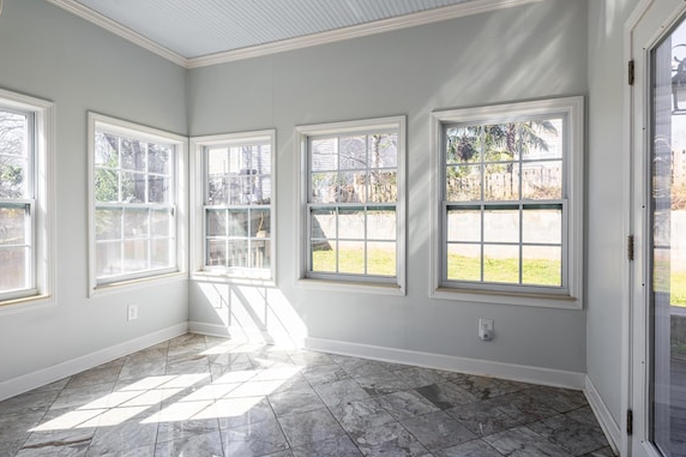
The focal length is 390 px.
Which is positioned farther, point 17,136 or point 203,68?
point 203,68

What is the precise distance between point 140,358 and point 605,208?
12.7 feet

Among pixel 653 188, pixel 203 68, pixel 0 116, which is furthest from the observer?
pixel 203 68

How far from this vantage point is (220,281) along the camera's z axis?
4.22 metres

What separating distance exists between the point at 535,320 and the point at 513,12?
2.42 meters

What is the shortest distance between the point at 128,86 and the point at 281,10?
5.31ft

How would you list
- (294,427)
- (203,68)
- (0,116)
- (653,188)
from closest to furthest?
(653,188) < (294,427) < (0,116) < (203,68)

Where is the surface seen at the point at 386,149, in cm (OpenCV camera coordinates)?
(40, -73, 359)

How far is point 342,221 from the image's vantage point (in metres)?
3.79

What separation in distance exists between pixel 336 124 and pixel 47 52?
230cm

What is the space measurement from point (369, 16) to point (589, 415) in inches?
136

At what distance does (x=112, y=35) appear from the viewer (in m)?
3.54

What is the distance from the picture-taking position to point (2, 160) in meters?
2.86

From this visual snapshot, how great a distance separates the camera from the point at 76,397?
9.23ft

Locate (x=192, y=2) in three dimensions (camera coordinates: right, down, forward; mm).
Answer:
(-1207, -1811, 3172)

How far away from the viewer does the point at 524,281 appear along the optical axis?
10.4ft

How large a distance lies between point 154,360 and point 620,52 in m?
4.09

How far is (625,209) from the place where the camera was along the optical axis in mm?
1984

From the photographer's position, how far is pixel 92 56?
3.38 meters

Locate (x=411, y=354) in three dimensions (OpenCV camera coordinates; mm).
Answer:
(603, 1098, 3411)

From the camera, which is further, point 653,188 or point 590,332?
point 590,332

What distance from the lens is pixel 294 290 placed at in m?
3.87

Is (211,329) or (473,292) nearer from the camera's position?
(473,292)
